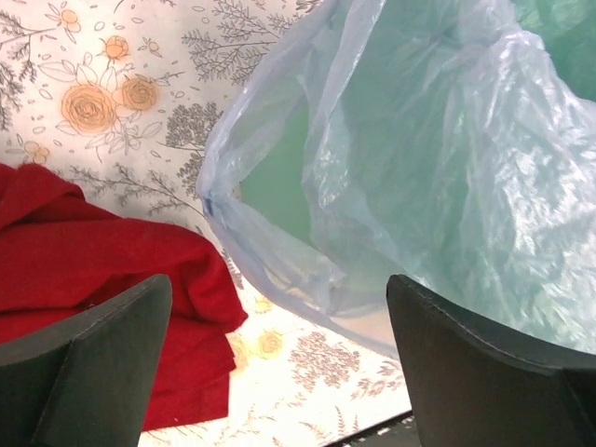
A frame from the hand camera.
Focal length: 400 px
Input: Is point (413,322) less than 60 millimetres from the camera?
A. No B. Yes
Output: A
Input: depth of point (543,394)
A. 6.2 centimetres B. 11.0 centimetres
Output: A
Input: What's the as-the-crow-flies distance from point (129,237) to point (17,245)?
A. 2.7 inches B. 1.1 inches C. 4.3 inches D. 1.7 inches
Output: A
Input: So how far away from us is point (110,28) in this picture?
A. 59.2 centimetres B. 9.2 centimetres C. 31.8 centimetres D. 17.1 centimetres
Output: C
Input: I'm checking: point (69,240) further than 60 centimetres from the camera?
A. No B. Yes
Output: A
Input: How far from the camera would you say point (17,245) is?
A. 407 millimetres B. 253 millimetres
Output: B
